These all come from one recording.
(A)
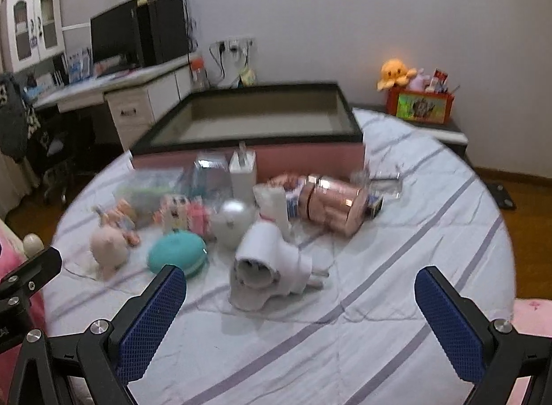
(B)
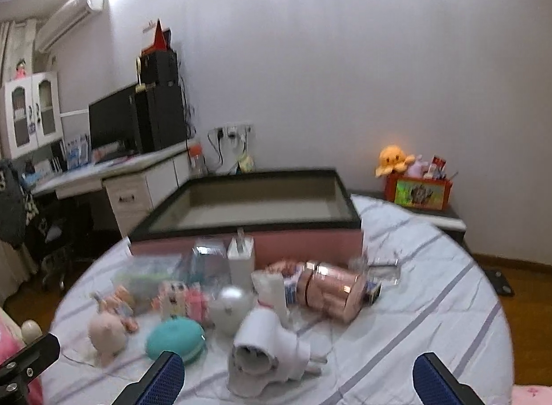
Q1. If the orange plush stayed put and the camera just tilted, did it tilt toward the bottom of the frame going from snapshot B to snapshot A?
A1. yes

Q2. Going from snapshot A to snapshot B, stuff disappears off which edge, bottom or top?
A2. bottom

